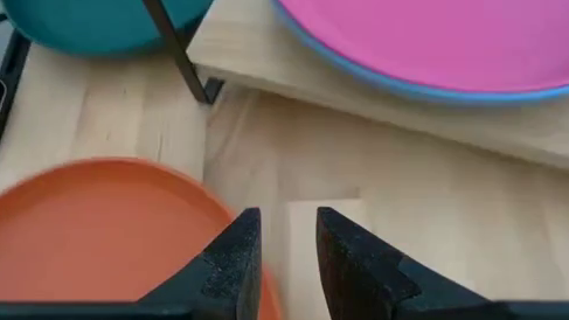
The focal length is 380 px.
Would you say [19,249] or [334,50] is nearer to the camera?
[334,50]

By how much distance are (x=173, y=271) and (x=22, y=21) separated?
0.21 meters

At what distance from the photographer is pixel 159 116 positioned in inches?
9.67

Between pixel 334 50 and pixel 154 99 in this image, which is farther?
pixel 154 99

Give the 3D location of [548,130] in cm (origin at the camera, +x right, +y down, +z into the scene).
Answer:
(11.8, -1.3, 17.6)

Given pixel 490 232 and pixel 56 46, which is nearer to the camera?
pixel 490 232

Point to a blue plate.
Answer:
(435, 92)

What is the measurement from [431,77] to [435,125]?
33 mm

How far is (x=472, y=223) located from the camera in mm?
205

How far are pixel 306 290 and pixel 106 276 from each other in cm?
10.7

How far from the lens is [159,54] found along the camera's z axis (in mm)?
266

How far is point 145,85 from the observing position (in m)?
0.26

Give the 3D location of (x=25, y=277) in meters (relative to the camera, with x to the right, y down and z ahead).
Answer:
(-0.142, 0.064, 0.196)

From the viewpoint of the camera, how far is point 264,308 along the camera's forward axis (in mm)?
173

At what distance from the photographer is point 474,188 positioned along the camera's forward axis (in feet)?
0.70

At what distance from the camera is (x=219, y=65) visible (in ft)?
0.68

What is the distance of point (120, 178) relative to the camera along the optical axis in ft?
0.68

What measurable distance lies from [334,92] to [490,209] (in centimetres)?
10.4
